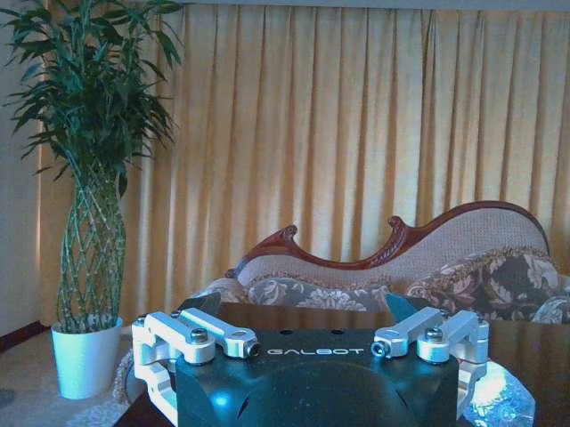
Seen from the camera, which is farther off, point column 449, row 287 or point column 421, row 239? -> point column 421, row 239
what is distance of point column 61, row 112 to the camera
In feet, please. Leave out the unit. -> 5.4
Check the photo: how much farther is point column 1, row 332 than point column 86, row 87 (feet)? Leave out the unit. -> 1.8
In this picture, how far from the camera is point column 476, row 241 (feet)? Leave out the unit. -> 5.8
Checking: how far is point column 9, row 225 from my camera right now (feet)? Leave out the unit. -> 7.3
Measure how far point column 476, row 241 and point column 86, row 87 are from each other. In feet, please. Leave out the unit. -> 6.7
